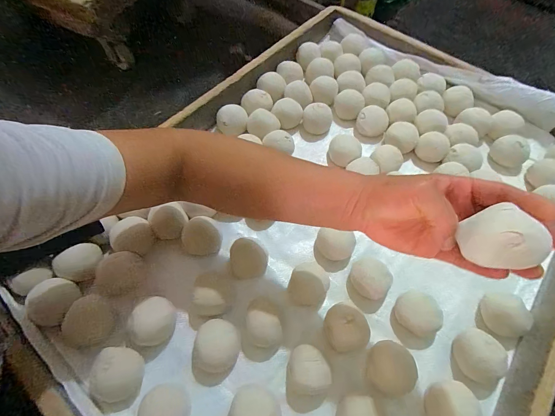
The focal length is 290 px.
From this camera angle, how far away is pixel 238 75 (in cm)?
53.3

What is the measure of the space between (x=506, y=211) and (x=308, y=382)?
0.846 ft

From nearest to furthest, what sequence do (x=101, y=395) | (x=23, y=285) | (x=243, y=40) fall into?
1. (x=101, y=395)
2. (x=23, y=285)
3. (x=243, y=40)

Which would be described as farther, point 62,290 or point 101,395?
point 62,290

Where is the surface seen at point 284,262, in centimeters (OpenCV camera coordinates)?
(1.0, 8.1, 43.1)

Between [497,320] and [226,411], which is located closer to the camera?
[226,411]

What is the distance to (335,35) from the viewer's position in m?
0.649

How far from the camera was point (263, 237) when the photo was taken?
44.3 cm

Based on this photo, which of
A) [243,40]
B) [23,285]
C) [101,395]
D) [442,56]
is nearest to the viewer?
[101,395]

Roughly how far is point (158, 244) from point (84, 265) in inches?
3.81

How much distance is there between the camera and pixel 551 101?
495 mm

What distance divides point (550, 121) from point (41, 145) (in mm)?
721

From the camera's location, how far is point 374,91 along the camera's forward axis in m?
0.558

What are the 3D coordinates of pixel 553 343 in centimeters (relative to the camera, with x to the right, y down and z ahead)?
(30.7, 15.1, 32.2)

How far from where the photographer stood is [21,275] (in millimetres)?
358

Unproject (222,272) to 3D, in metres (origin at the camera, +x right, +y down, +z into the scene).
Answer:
(-0.077, 0.090, 0.403)

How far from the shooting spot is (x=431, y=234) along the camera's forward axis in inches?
9.69

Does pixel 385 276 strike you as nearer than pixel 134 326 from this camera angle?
No

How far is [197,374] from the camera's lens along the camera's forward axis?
34.3 cm

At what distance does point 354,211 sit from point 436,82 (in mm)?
439

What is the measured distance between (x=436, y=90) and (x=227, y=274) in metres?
0.520

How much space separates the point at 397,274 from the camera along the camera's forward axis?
422mm

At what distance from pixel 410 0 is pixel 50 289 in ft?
5.100
